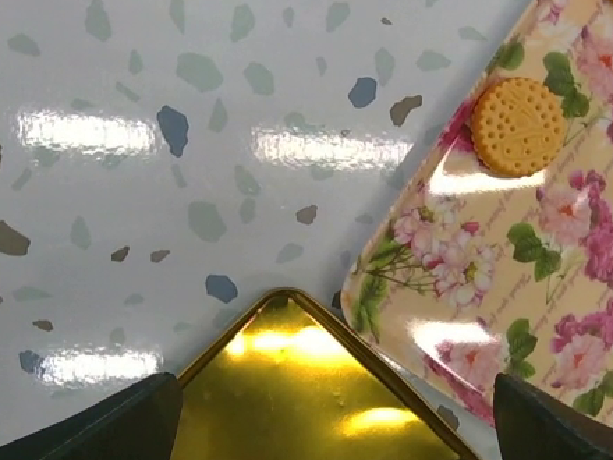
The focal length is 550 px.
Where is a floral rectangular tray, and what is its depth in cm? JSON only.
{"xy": [560, 278], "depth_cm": 29.3}
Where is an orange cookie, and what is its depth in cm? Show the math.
Position in the image: (517, 121)
Opposite edges: (509, 78), (527, 174)
Span in the image = sqrt((527 - 509)^2 + (174 - 78)^2) = 98 px
Real span: about 4.7 cm
Depth = focal length * real span / span in the image = 550 * 4.7 / 98 = 26.4 cm
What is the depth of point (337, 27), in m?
0.250
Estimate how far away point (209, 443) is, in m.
0.261
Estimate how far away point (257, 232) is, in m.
0.254
